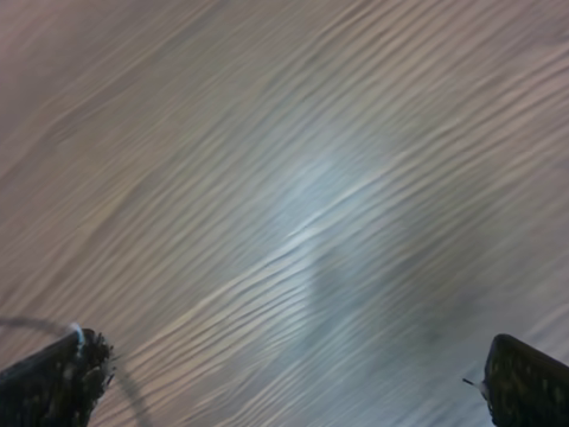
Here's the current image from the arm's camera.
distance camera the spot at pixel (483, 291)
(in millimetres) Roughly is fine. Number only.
285

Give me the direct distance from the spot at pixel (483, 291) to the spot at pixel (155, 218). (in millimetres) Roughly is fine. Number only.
277

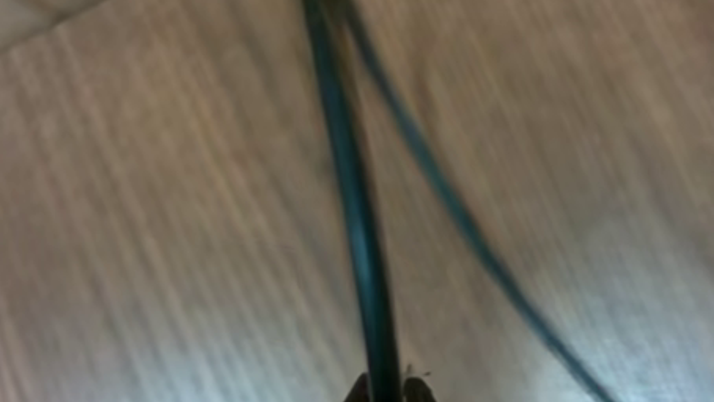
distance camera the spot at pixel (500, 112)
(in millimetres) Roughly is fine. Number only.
152

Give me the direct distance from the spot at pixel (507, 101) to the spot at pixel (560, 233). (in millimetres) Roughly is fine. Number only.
43

